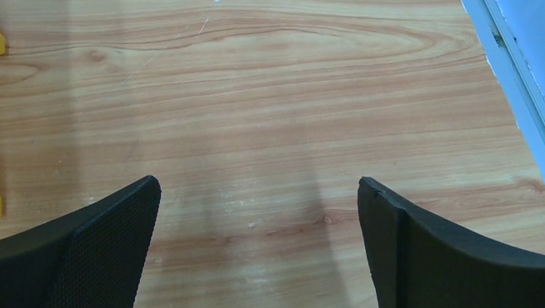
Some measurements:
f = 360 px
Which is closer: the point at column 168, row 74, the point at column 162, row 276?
The point at column 162, row 276.
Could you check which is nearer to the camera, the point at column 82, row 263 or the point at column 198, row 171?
The point at column 82, row 263.
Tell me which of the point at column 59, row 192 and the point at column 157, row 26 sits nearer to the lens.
The point at column 59, row 192.
